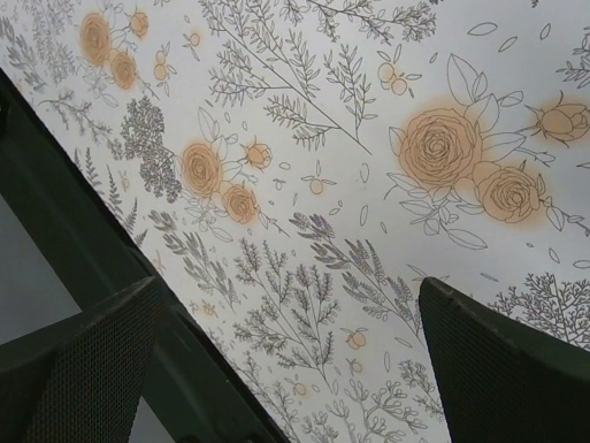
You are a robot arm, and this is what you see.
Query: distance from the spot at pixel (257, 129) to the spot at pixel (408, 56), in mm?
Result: 106 millimeters.
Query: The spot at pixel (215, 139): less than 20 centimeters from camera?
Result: No.
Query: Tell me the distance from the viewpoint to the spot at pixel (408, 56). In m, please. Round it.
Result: 0.23 meters.
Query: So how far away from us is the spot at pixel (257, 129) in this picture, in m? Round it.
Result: 0.29 meters.
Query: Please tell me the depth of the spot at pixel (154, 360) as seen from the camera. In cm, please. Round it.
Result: 42 centimeters.
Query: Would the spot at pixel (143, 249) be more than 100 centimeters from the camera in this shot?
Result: No.
